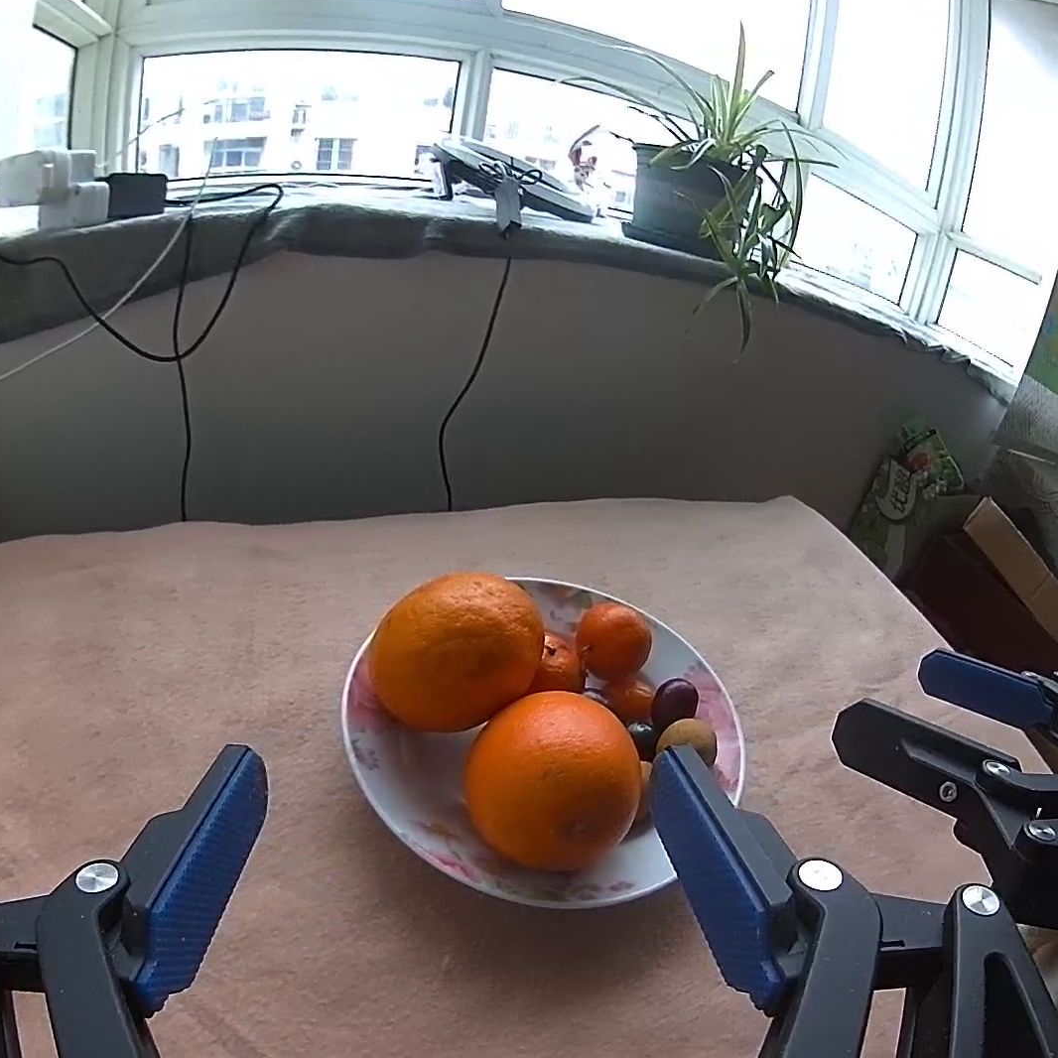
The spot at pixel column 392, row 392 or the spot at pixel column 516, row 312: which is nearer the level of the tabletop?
The spot at pixel column 392, row 392

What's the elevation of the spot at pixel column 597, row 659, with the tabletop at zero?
Approximately 32 millimeters

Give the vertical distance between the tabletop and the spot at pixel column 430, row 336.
Approximately 87 millimeters

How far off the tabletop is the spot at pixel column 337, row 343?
Approximately 82 millimeters

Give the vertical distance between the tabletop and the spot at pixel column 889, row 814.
Approximately 0 millimeters

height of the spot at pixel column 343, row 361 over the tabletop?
Approximately 66 millimeters

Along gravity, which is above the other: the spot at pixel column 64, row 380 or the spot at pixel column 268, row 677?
The spot at pixel column 64, row 380

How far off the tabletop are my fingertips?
Approximately 112 millimeters

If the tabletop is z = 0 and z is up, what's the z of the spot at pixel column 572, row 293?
Approximately 134 millimeters

